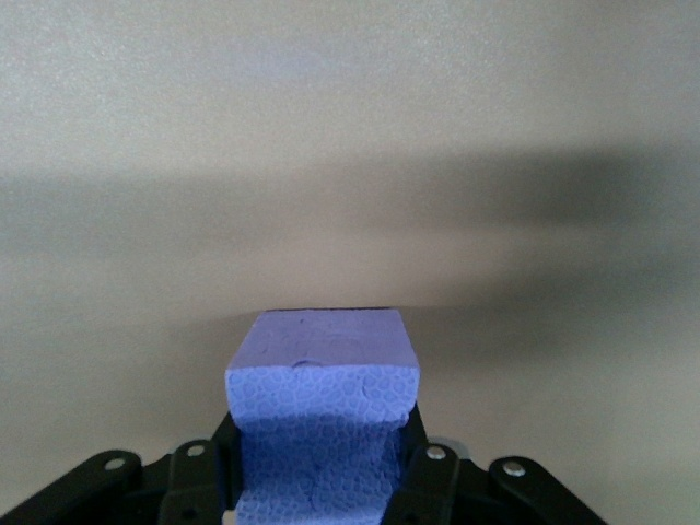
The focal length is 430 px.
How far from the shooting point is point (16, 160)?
150 mm

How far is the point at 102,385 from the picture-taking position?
7.14 inches

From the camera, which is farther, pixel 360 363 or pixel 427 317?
pixel 427 317

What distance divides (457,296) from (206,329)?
106 millimetres

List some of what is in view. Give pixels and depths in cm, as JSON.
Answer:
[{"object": "purple block", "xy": [322, 405], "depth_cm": 12.7}]

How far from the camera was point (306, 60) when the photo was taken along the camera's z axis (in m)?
0.148

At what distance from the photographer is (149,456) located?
195mm

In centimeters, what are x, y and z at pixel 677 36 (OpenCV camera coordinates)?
(11.9, -8.5, 15.5)

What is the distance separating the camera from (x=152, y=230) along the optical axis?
162 mm

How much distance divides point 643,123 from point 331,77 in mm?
122

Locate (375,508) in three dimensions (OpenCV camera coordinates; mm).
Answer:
(7, 76, 133)

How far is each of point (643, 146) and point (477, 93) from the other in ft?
0.237

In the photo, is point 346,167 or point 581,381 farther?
point 581,381

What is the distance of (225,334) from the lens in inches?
6.97

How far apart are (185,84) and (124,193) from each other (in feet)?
0.151

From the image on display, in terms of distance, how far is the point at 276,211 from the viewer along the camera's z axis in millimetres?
162

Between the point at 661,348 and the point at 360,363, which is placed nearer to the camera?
the point at 360,363

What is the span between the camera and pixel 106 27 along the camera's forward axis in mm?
139
